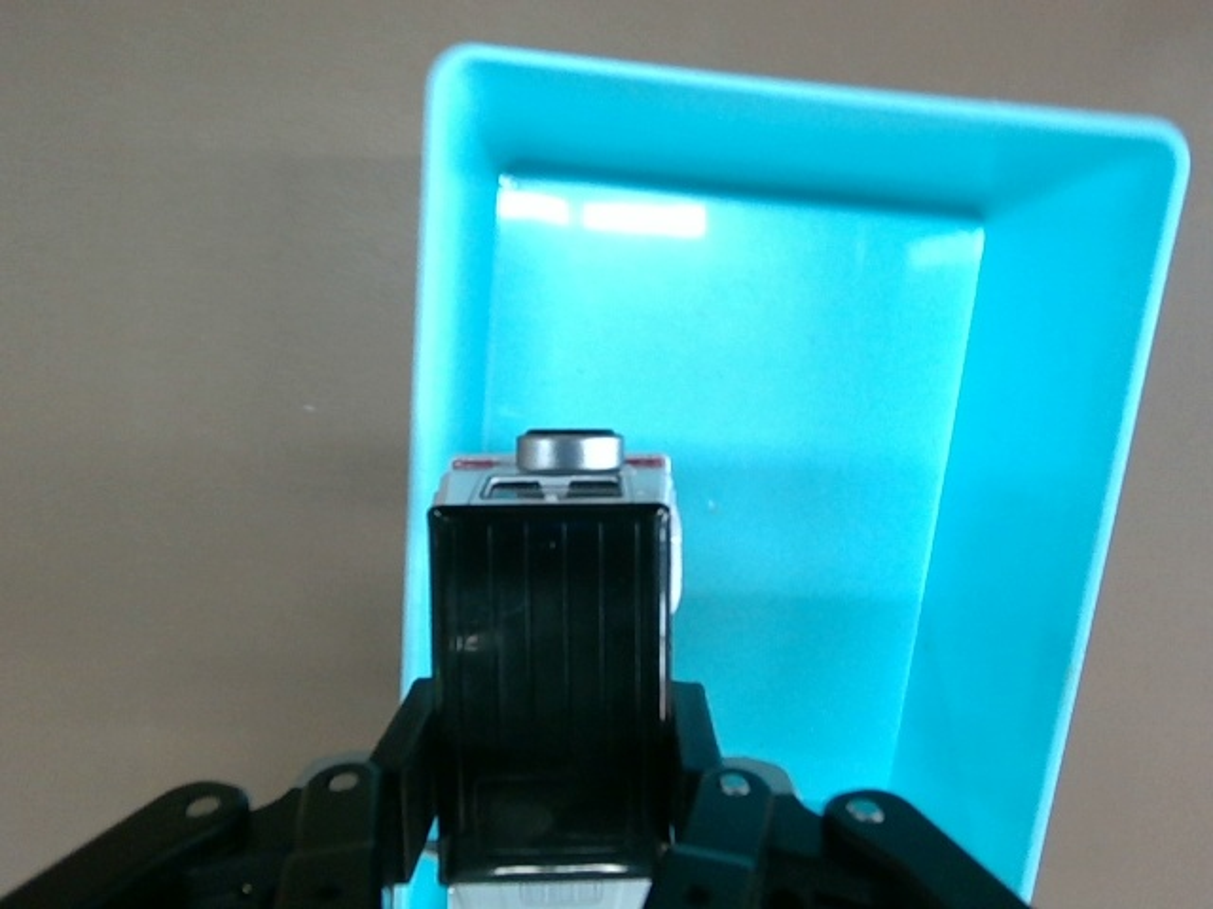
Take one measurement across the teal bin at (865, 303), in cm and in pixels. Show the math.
True size ≈ 24.3 cm
Opposite edges: (415, 364), (1114, 512)
Apparent size = sqrt((1114 - 415)^2 + (512 - 364)^2) = 714 px
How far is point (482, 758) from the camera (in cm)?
13.5
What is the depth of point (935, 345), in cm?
33.9
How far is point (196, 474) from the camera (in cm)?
33.5
